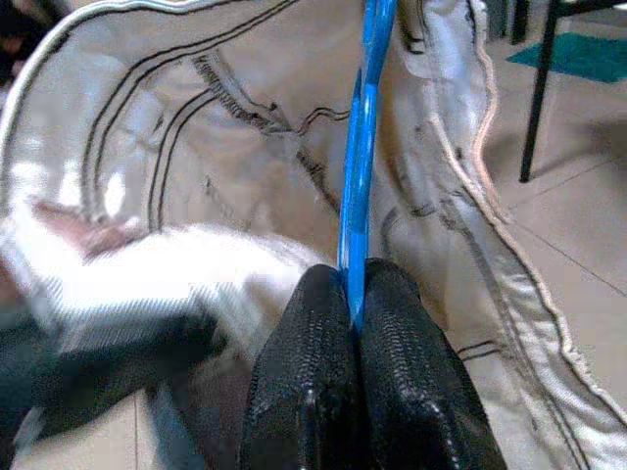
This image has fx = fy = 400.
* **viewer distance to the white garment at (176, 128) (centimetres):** 17
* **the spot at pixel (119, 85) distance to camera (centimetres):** 15
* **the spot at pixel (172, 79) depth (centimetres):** 16
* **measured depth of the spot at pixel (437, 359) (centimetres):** 6
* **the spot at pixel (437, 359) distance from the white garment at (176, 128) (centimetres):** 15
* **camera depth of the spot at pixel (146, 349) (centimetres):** 10
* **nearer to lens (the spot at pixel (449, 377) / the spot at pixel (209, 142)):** spot at pixel (449, 377)
